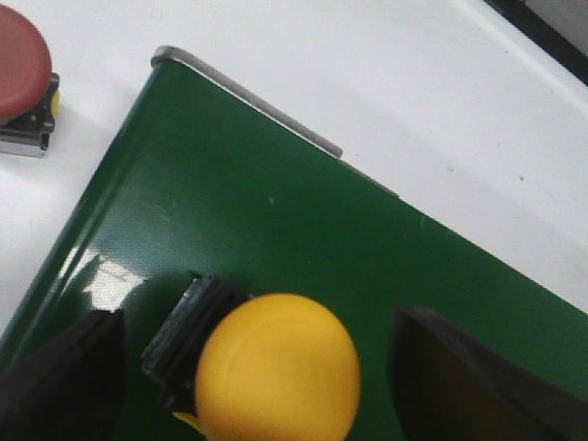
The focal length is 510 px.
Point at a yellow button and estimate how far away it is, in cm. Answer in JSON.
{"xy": [279, 376], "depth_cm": 11.6}
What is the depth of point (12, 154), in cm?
22.8
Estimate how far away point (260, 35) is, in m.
0.28
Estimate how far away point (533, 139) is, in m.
0.34
